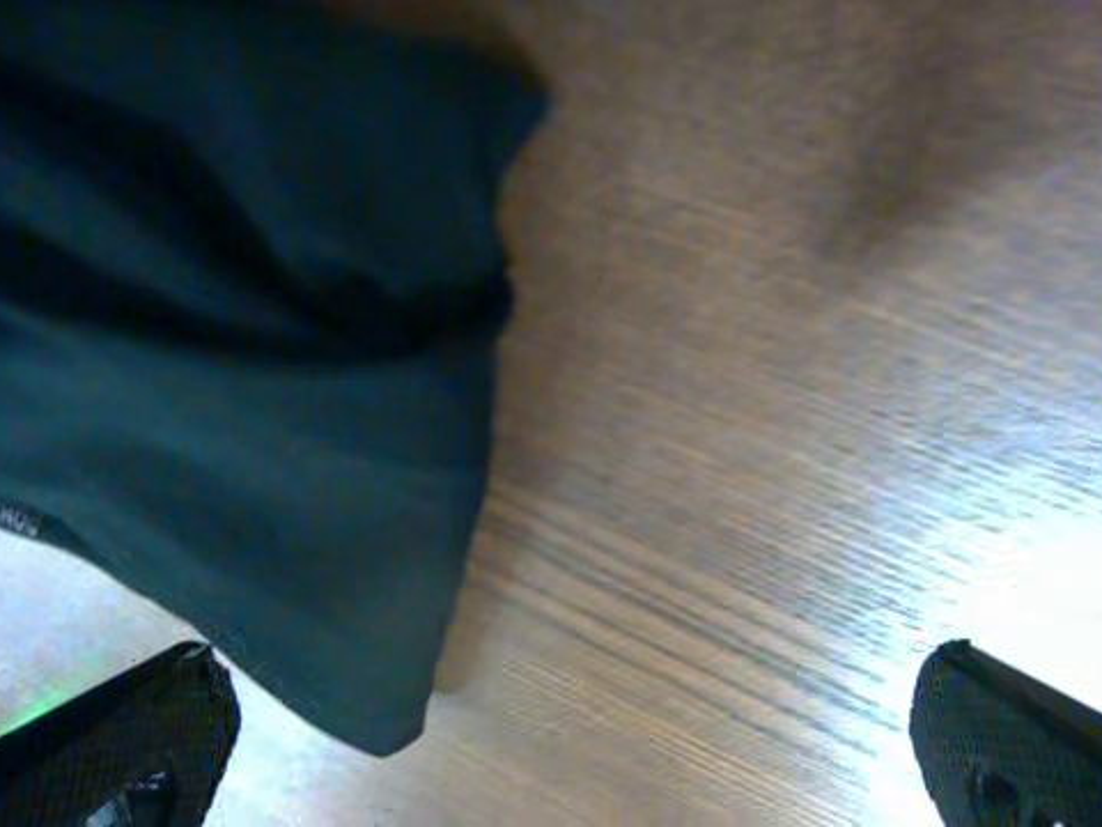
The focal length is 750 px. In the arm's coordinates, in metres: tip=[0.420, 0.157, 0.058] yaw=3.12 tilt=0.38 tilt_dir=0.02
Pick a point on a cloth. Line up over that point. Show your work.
Cloth: at (175, 240)
Where the gripper would land: (693, 453)
Gap right in the picture ≈ -0.110 m
Gap up in the picture ≈ 0.038 m
Picture right, in the arm's axes = (cos(yaw), sin(yaw)) = (cos(3.12), sin(3.12)) = (-1.000, 0.022)
Picture up, in the arm's axes = (-sin(yaw), cos(yaw)) = (-0.022, -1.000)
Move = gap right × picture right + gap up × picture up = -0.110 × (-1.000, 0.022) + 0.038 × (-0.022, -1.000) = (0.109, -0.040) m
Goal = tip + move = (0.420, 0.157) + (0.109, -0.040) = (0.529, 0.117) m
Distance to move = √(0.109² + (-0.040)²) = 0.116 m
Already lined up (within 0.02 m)? 0.116 ≥ 0.02, so no
